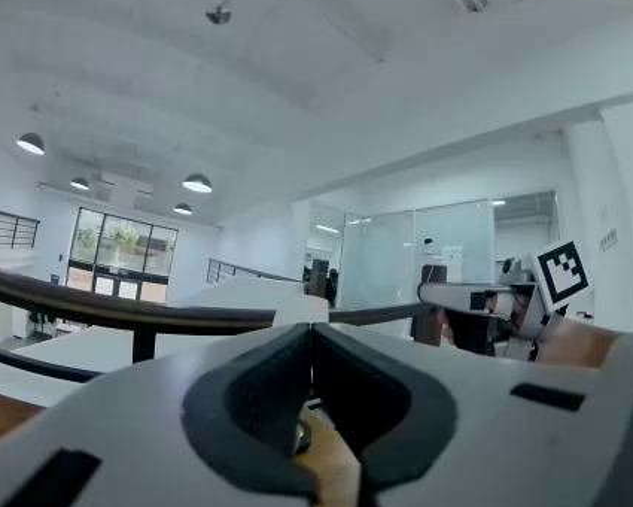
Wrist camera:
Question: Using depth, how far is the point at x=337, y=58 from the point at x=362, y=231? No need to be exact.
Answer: 10 ft

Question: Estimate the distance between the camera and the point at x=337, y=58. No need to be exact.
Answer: 7 ft

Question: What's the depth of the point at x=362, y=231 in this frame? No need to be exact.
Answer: 15 ft

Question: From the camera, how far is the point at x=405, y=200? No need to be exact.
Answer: 13 ft

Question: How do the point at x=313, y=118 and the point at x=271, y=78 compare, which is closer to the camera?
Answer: The point at x=271, y=78

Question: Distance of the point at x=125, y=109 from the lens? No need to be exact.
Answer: 9 ft

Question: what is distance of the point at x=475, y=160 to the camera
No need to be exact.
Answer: 9 ft

